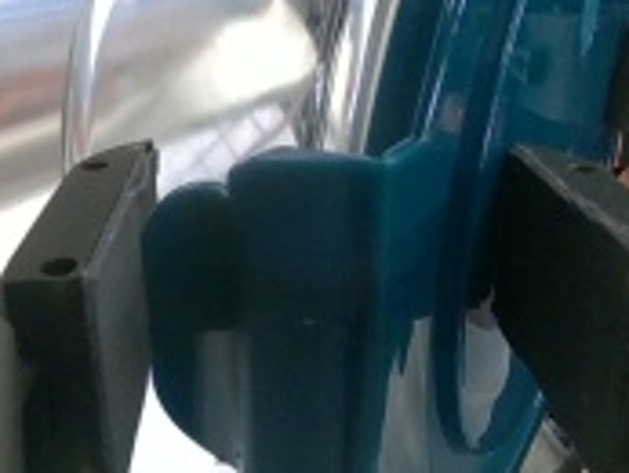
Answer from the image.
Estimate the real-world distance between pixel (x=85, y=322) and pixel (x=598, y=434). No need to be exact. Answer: They're about 6 cm apart.
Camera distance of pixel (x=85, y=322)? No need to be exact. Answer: Approximately 8 cm.
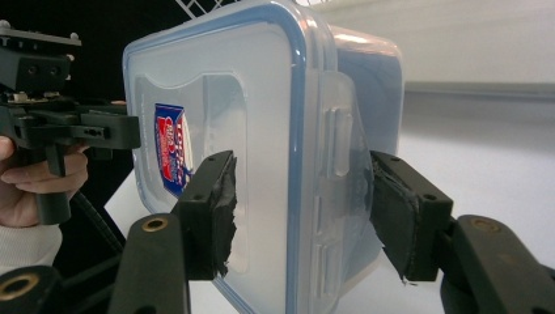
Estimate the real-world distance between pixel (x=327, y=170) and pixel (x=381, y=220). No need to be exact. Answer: They're about 3 cm apart.
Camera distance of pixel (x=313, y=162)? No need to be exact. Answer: Approximately 7 cm.
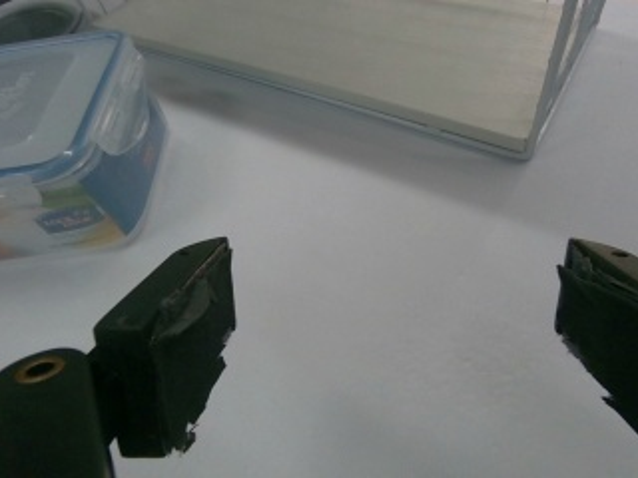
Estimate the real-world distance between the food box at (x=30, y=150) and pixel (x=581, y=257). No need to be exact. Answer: They're about 23 cm apart.
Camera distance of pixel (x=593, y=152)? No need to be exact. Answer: Approximately 24 cm.
